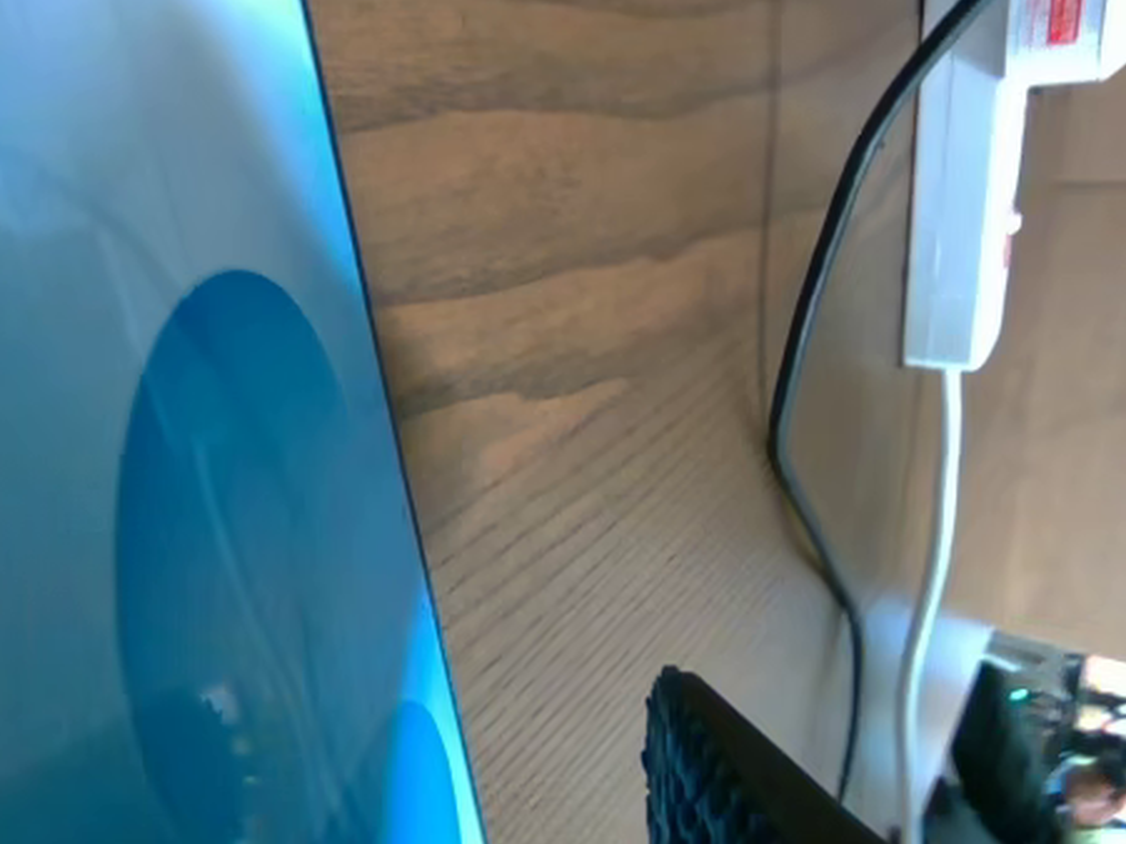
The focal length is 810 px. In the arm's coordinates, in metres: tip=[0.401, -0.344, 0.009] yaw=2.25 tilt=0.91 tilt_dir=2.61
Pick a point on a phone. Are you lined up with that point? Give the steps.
Phone: pixel (53, 640)
Spot straight below the gripper: (349, 664)
Error right in the image ≈ -0.037 m
Error up in the image ≈ 0.016 m
Image right, in the arm's axes = (cos(yaw), sin(yaw)) = (cos(2.25), sin(2.25)) = (-0.628, 0.778)
Image up, in the arm's axes = (-sin(yaw), cos(yaw)) = (-0.778, -0.628)
Move = error right * image right + error up * image up = -0.037 * (-0.628, 0.778) + 0.016 * (-0.778, -0.628) = (0.011, -0.039) m
Target = tip + move = (0.401, -0.344) + (0.011, -0.039) = (0.412, -0.383) m
Length of the move = sqrt(0.011^2 + (-0.039)^2) = 0.041 m
Lined up (within 0.02 m)? 0.041 >= 0.02, so no
